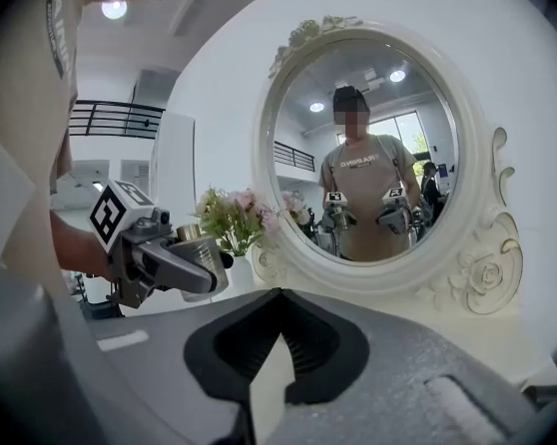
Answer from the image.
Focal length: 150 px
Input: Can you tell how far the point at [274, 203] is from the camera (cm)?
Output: ~42.5 centimetres
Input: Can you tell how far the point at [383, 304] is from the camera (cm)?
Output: ~24.2 centimetres
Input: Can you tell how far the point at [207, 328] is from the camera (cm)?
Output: ~5.2 centimetres
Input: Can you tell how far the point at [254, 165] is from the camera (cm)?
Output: ~43.1 centimetres
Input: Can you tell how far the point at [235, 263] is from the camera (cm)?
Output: ~39.8 centimetres
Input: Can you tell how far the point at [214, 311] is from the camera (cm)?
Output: ~6.8 centimetres
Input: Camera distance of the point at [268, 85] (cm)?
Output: ~35.3 centimetres
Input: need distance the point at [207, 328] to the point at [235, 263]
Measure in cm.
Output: ~36.4 centimetres
